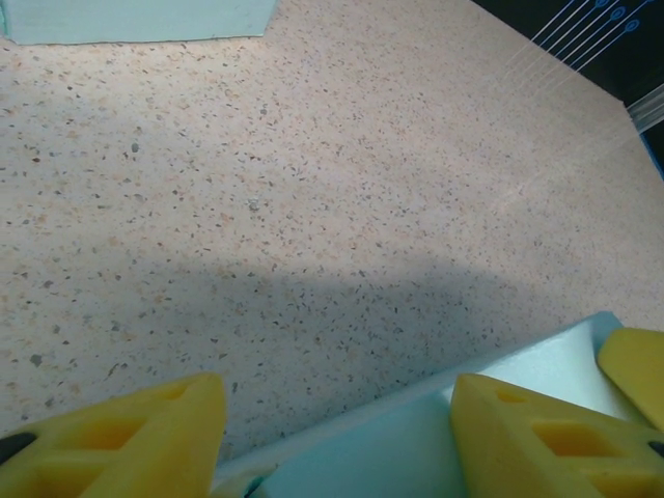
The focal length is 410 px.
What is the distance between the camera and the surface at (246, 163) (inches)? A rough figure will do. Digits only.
9

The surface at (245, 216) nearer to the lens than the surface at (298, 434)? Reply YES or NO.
NO

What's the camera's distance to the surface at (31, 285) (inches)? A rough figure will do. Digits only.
6

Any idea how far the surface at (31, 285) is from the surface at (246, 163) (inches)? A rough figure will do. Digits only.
5

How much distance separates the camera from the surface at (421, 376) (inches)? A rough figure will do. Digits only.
9

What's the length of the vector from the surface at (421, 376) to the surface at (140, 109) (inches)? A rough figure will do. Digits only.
8

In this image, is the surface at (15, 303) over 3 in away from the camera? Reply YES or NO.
YES

